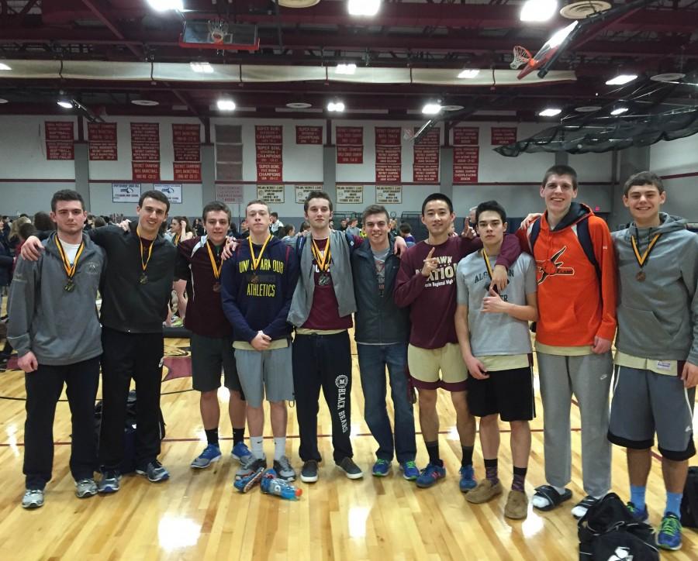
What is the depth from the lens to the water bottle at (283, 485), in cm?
323.2
